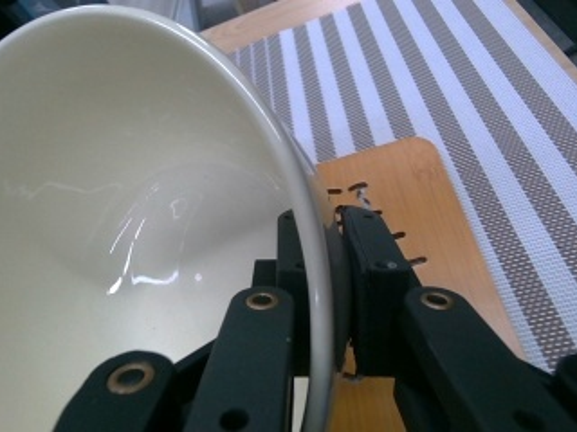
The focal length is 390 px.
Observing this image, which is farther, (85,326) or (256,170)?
(85,326)

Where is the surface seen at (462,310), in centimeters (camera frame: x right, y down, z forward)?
(3.0, 1.6, 6.7)

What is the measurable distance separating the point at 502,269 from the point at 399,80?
0.136m

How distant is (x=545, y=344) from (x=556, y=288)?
23 mm

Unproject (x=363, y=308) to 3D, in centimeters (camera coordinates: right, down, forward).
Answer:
(1.4, 1.8, 7.5)

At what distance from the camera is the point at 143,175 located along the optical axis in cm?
17.7

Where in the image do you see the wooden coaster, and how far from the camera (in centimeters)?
(392, 189), 19.6 centimeters

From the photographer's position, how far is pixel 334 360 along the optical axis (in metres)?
0.072

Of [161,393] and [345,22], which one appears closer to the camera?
[161,393]

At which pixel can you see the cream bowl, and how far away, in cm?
(92, 224), 18.2 cm

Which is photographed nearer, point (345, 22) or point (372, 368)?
point (372, 368)

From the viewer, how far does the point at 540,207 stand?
0.554ft

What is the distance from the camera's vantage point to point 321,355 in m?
0.072

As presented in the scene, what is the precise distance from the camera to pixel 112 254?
18.5 cm

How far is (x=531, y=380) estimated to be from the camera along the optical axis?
5.2 centimetres

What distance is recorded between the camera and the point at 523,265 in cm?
15.8

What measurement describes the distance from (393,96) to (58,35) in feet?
0.588

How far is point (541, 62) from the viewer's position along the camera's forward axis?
8.37 inches

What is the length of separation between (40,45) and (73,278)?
0.105m
